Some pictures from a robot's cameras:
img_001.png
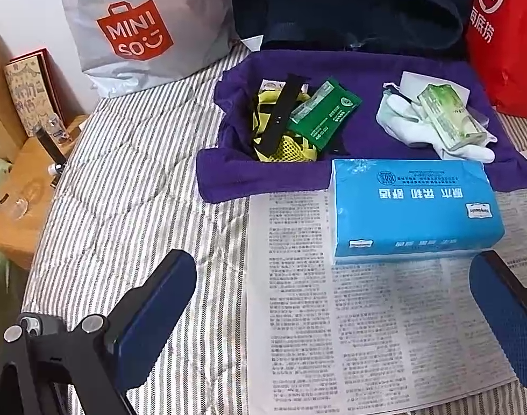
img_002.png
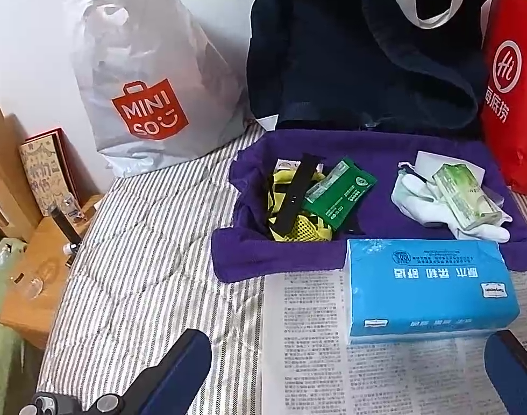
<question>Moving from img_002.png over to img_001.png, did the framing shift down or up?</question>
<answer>down</answer>
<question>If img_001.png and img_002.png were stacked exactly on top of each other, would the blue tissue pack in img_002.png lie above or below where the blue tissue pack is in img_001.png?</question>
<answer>below</answer>
